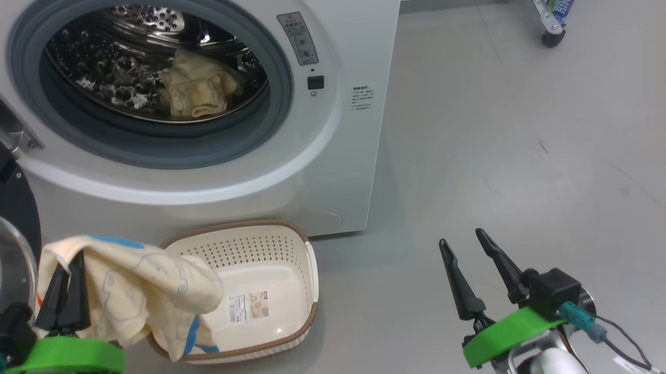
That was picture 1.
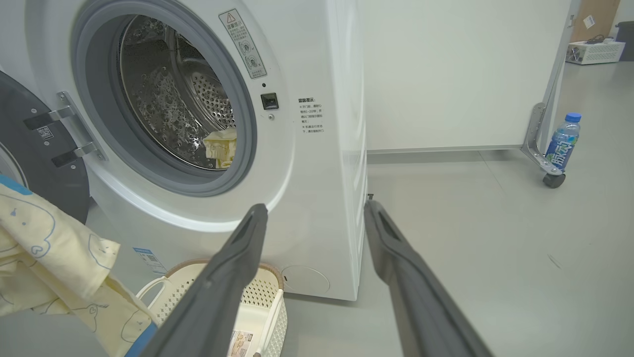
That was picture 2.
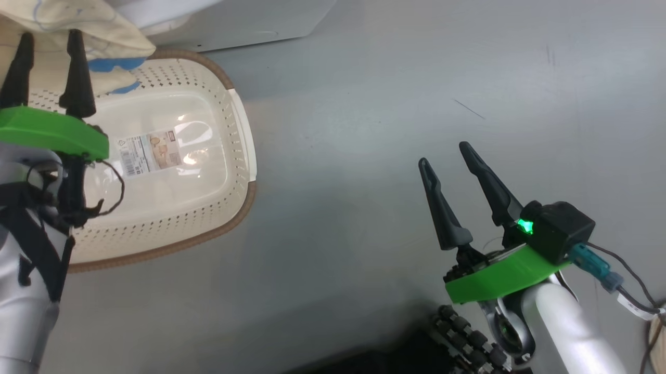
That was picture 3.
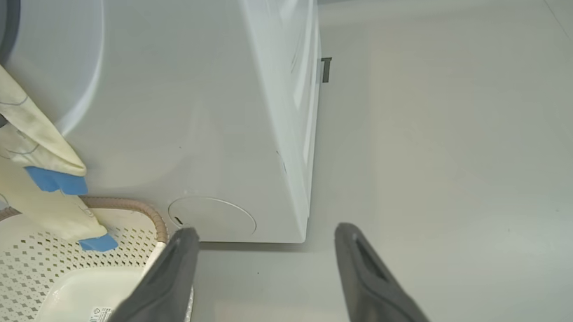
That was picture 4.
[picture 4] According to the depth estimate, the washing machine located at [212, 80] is 0.253 m from the camera.
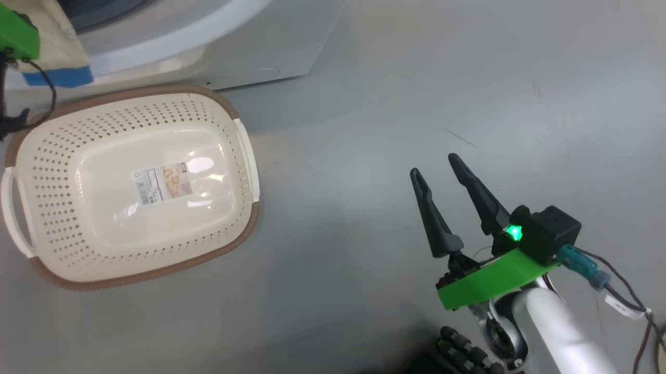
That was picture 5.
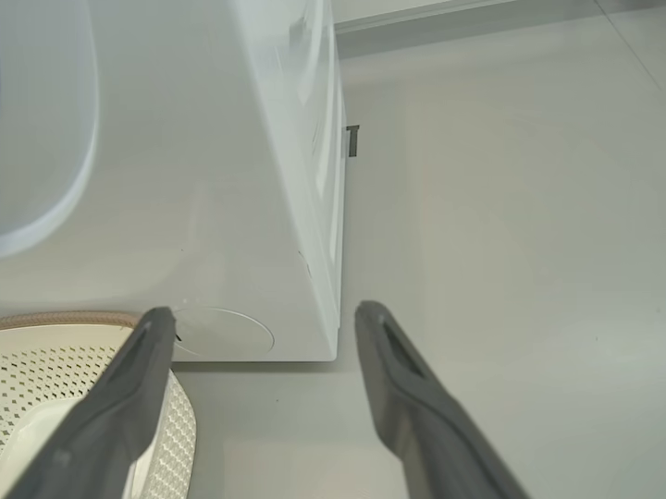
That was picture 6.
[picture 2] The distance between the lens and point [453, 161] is 0.992 m.
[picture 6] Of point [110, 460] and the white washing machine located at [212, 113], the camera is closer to point [110, 460].
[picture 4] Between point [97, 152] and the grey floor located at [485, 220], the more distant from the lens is the grey floor located at [485, 220].
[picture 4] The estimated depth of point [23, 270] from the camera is 0.460 m.
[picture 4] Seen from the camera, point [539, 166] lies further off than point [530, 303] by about 0.115 m.
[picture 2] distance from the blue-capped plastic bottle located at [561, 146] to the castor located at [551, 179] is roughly 0.127 m
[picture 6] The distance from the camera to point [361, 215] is 0.628 m.
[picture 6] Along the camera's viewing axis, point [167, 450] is 0.356 m out.
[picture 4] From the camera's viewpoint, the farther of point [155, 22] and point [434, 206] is point [434, 206].
